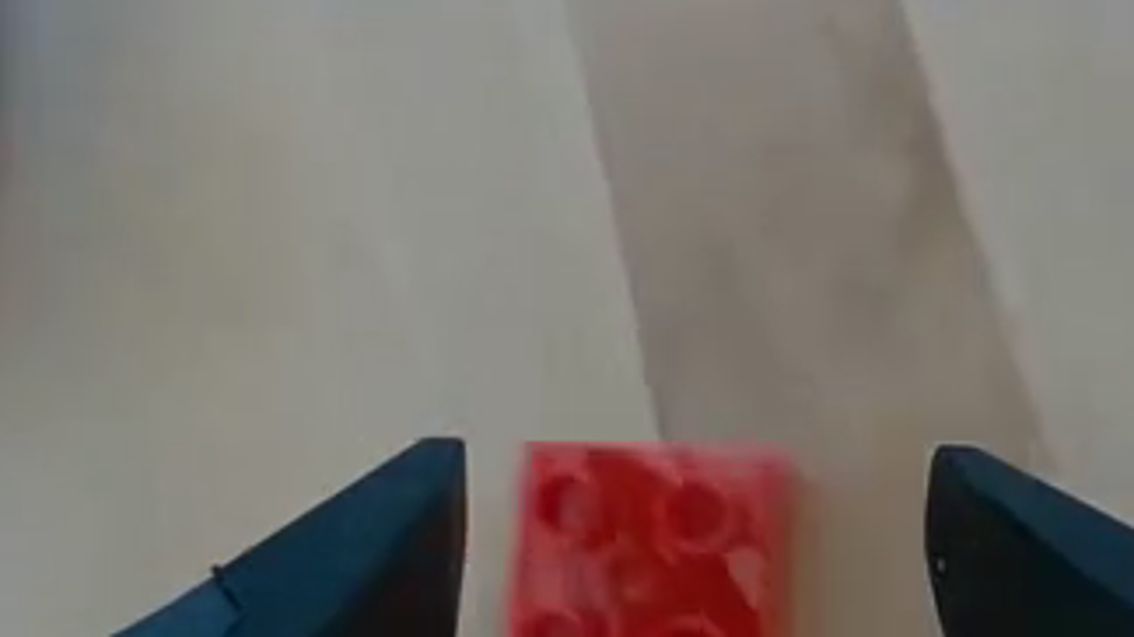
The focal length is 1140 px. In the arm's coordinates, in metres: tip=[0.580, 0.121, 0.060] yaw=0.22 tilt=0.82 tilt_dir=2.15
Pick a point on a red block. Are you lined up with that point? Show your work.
Red block: at (652, 519)
Going straight down, the gripper lands at: (782, 554)
Error right in the image ≈ -0.015 m
Error up in the image ≈ 0.005 m
Image right, in the arm's axes = (cos(yaw), sin(yaw)) = (cos(0.22), sin(0.22)) = (0.976, 0.218)
Image up, in the arm's axes = (-sin(yaw), cos(yaw)) = (-0.218, 0.976)
Move = error right × image right + error up × image up = -0.015 × (0.976, 0.218) + 0.005 × (-0.218, 0.976) = (-0.016, 0.002) m
Target = tip + move = (0.580, 0.121) + (-0.016, 0.002) = (0.564, 0.123) m
Distance to move = √((-0.016)² + 0.002²) = 0.016 m
Lined up (within 0.02 m)? 0.016 < 0.02, so yes
